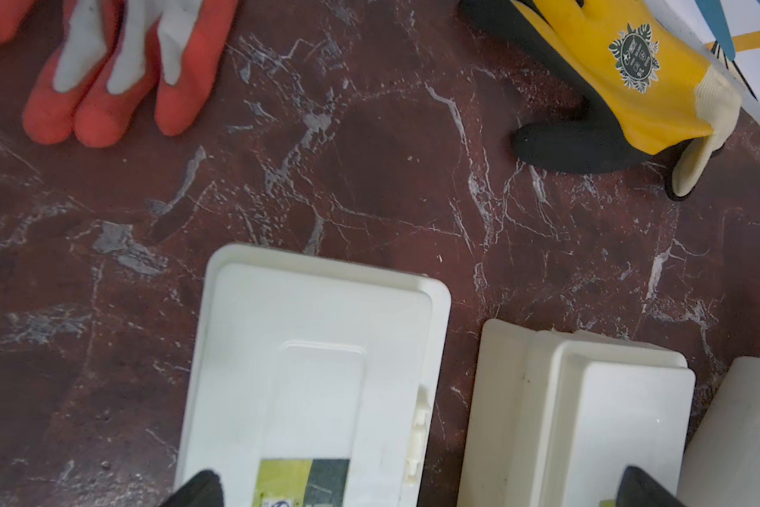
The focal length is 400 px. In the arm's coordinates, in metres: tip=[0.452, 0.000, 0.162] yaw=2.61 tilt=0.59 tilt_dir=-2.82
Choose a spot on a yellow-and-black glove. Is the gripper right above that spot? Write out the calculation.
Yellow-and-black glove: at (608, 43)
Spot straight below the gripper: (360, 407)
Gap right in the picture ≈ 0.180 m
Gap up in the picture ≈ 0.175 m
Picture right, in the arm's axes = (cos(yaw), sin(yaw)) = (cos(2.61), sin(2.61)) = (-0.862, 0.507)
Picture up, in the arm's axes = (-sin(yaw), cos(yaw)) = (-0.507, -0.862)
Move = gap right × picture right + gap up × picture up = 0.180 × (-0.862, 0.507) + 0.175 × (-0.507, -0.862) = (-0.244, -0.060) m
Target = tip + move = (0.452, 0.000) + (-0.244, -0.060) = (0.208, -0.060) m
Length of the move = √((-0.244)² + (-0.060)²) = 0.251 m
Lined up (within 0.02 m)? 0.251 ≥ 0.02, so no
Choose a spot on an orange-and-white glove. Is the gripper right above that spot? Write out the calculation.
Orange-and-white glove: at (96, 8)
Spot straight below the gripper: (360, 407)
Gap right in the picture ≈ -0.091 m
Gap up in the picture ≈ 0.146 m
Picture right, in the arm's axes = (cos(yaw), sin(yaw)) = (cos(2.61), sin(2.61)) = (-0.862, 0.507)
Picture up, in the arm's axes = (-sin(yaw), cos(yaw)) = (-0.507, -0.862)
Move = gap right × picture right + gap up × picture up = -0.091 × (-0.862, 0.507) + 0.146 × (-0.507, -0.862) = (0.004, -0.172) m
Target = tip + move = (0.452, 0.000) + (0.004, -0.172) = (0.456, -0.172) m
Length of the move = √(0.004² + (-0.172)²) = 0.172 m
Lined up (within 0.02 m)? 0.172 ≥ 0.02, so no
